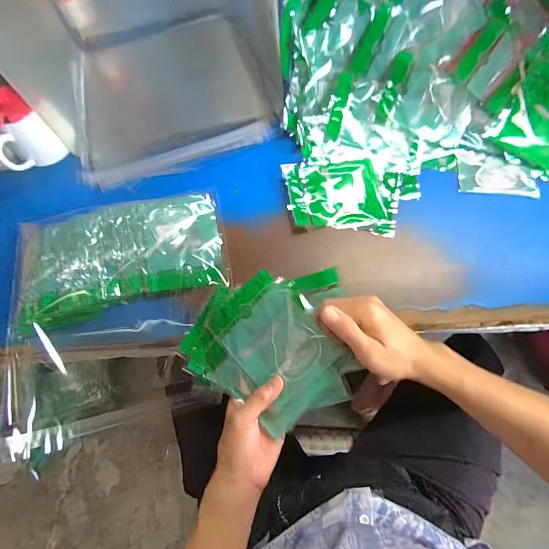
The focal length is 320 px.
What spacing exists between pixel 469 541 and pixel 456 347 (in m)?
0.348

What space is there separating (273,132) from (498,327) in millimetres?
437

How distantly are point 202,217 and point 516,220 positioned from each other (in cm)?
44.7

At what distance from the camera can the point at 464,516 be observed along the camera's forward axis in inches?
18.90

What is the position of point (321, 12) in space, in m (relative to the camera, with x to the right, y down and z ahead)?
(0.067, -0.373, 0.460)

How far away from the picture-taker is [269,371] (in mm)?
376

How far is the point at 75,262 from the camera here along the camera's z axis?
0.441m

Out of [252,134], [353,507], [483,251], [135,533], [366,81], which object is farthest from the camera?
[135,533]

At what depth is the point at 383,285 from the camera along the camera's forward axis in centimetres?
43.7

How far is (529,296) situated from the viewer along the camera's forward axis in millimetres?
411

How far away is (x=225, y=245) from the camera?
0.462 metres

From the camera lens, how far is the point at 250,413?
352mm

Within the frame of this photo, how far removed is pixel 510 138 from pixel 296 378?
46.3cm

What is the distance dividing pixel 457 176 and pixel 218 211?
14.15 inches

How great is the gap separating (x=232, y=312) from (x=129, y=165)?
13.10 inches

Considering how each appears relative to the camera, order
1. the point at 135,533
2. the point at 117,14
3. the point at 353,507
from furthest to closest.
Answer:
the point at 135,533 > the point at 117,14 > the point at 353,507

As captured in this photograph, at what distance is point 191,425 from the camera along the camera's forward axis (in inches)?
18.54

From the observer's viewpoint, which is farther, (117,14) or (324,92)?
(117,14)

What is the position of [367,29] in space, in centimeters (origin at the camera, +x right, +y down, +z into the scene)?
(13.6, -35.9, 47.4)

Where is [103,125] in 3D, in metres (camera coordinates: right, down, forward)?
(-0.404, -0.353, 0.765)

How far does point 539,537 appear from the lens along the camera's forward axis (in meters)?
0.937

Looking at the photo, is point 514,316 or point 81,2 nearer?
point 514,316

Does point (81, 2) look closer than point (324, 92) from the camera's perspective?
No
